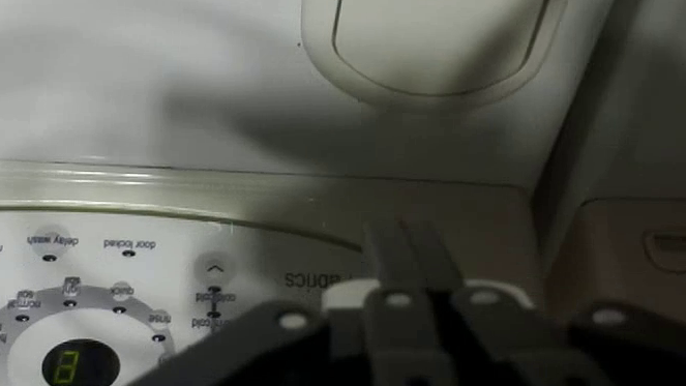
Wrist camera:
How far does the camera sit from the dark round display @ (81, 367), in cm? The camera is 33.7 centimeters from the dark round display @ (81, 367).
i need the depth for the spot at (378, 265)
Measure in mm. Roughly 148 millimeters from the viewpoint.
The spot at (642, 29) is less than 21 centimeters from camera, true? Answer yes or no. no
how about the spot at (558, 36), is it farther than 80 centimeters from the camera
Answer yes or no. no
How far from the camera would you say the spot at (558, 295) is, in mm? It's about 466 millimeters away.
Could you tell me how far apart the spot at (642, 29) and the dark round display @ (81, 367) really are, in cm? Roughly 30.6 centimeters in a straight line.
